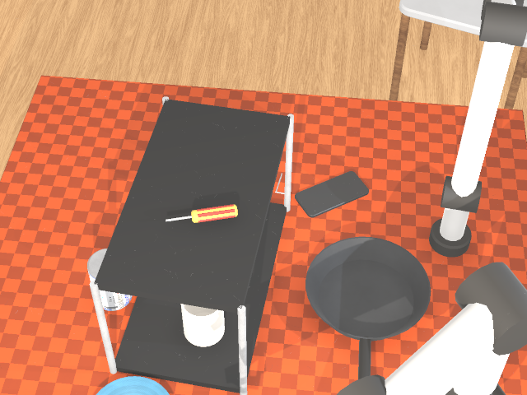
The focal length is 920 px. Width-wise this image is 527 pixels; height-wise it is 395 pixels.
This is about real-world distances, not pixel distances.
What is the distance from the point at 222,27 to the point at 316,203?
1.715 meters

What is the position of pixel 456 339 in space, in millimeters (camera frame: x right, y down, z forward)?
(263, 194, 1253)

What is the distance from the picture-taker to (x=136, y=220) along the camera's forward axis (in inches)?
61.76

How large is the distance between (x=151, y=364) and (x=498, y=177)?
865mm

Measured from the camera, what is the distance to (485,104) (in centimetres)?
156.7

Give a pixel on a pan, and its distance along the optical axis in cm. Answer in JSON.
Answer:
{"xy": [367, 291], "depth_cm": 180.2}

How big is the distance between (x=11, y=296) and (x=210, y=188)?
48.5cm

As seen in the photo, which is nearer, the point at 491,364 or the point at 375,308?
the point at 491,364

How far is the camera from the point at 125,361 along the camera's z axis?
168.4 cm

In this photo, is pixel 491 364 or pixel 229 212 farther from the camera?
pixel 229 212

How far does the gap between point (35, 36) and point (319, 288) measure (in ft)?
6.804

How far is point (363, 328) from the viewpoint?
1745 mm

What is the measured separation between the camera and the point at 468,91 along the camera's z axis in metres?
3.274

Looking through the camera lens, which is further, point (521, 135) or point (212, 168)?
point (521, 135)

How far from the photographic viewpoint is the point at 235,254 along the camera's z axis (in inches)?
59.90

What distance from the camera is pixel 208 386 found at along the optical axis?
166.2 centimetres

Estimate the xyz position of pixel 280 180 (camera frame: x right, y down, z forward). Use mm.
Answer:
(37, -37, 1996)

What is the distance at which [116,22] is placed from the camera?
11.547 ft
